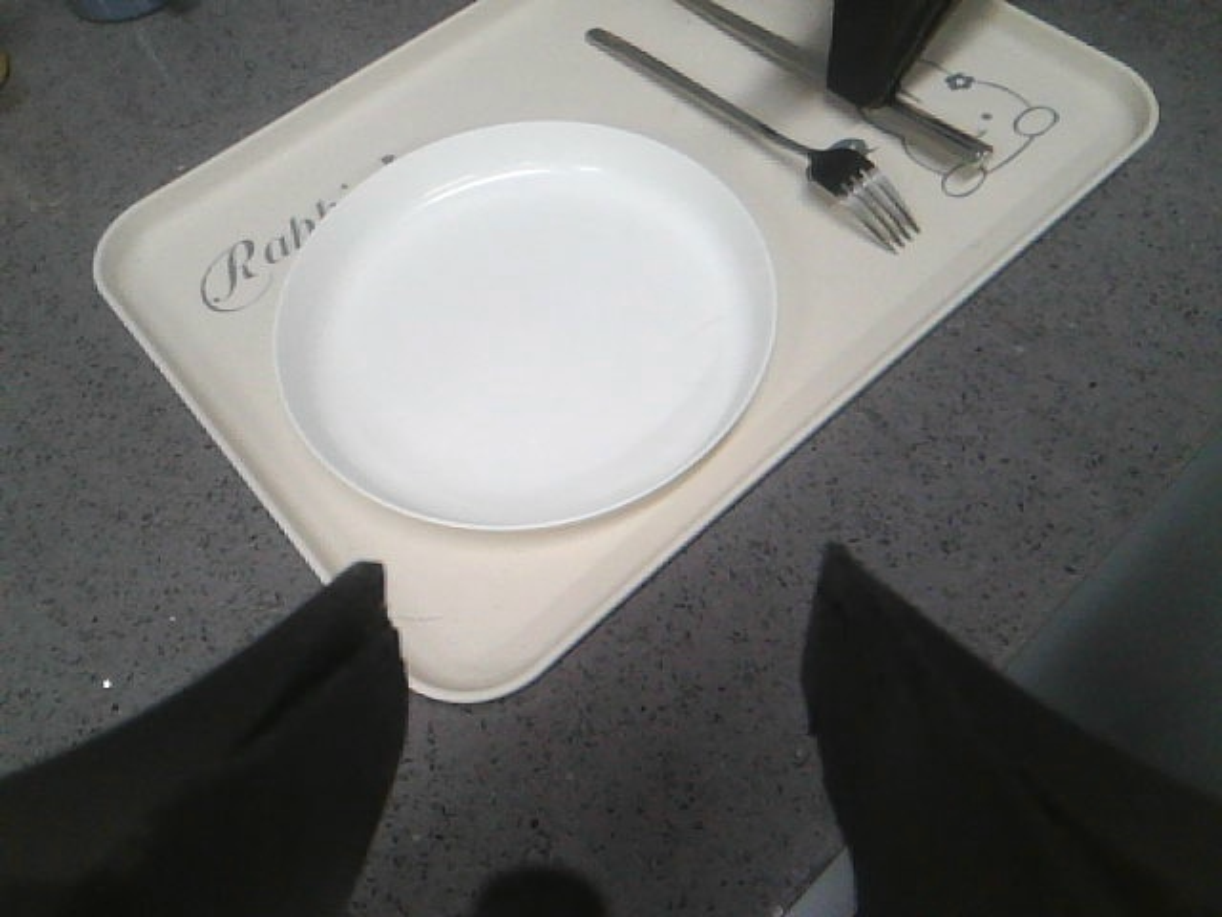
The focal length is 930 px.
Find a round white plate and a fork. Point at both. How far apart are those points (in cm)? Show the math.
Round white plate: at (527, 323), depth ≈ 35.8 cm
Fork: at (842, 170), depth ≈ 37.5 cm
Offset across the image ≈ 13.9 cm
Depth offset = 37.5 − 35.8 = 1.7 cm
Straight-line distance = √(offset across the image² + depth offset²) = √(13.9² + 1.7²) = 14.0 cm
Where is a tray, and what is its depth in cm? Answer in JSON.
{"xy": [489, 606], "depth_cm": 30.4}
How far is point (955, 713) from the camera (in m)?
0.082
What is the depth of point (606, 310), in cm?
35.8
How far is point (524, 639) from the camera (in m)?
0.297
